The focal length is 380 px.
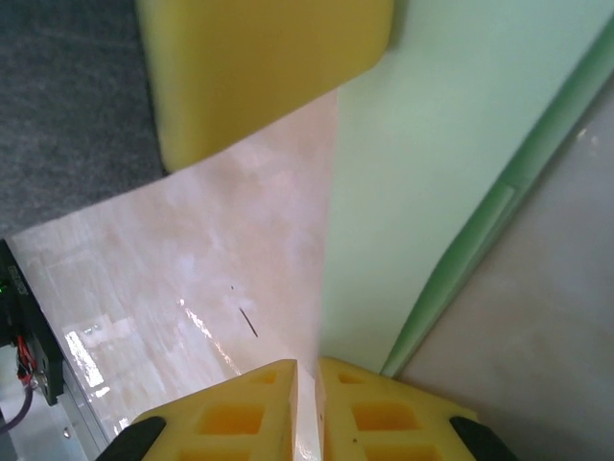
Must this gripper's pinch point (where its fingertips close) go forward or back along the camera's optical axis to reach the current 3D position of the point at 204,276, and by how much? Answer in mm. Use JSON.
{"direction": "forward", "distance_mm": 30}

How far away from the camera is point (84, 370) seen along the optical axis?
0.247m

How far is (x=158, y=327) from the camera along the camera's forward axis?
15.5cm

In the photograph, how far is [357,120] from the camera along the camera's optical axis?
0.073m

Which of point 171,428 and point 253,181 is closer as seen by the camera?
point 171,428

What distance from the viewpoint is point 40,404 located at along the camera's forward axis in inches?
14.05

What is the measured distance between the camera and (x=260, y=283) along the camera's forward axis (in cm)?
10.4

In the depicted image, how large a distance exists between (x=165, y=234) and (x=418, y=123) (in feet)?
0.335

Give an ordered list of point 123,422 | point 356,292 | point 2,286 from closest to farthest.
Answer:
point 356,292 < point 123,422 < point 2,286

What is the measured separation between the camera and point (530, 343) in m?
0.060

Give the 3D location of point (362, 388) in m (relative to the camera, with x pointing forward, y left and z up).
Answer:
(0.073, -0.011, -0.030)

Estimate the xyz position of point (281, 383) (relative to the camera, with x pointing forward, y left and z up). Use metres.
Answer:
(0.076, 0.005, -0.030)

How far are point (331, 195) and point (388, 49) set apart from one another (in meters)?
0.030

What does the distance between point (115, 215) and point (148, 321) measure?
4.8 cm

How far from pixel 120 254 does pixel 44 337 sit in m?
0.193

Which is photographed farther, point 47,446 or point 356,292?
point 47,446

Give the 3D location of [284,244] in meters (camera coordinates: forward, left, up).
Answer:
(0.094, 0.006, -0.002)

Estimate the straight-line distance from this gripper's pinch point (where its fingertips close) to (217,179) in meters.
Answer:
0.060

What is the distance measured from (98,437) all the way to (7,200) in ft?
0.964

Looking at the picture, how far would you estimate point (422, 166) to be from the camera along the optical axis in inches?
2.60

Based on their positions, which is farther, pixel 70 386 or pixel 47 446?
pixel 47 446

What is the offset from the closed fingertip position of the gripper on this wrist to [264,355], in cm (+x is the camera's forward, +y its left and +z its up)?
(1.6, 1.3, 0.0)

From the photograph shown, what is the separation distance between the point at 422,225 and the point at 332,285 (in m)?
0.027

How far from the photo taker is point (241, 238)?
0.347 feet

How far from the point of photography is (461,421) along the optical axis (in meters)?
0.062

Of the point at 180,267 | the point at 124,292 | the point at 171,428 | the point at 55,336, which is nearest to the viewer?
the point at 171,428

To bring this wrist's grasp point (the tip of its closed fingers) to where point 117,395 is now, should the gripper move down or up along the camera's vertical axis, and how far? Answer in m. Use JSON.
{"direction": "down", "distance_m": 0.055}
